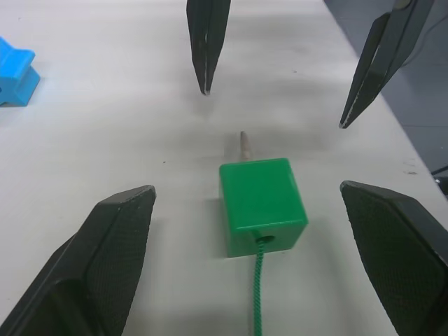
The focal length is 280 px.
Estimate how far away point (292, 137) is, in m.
0.155
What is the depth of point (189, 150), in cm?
15.0
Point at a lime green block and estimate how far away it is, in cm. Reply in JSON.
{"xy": [263, 206], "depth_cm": 9.9}
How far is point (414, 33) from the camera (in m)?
0.110
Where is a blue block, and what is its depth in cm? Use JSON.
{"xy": [19, 80], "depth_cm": 16.2}
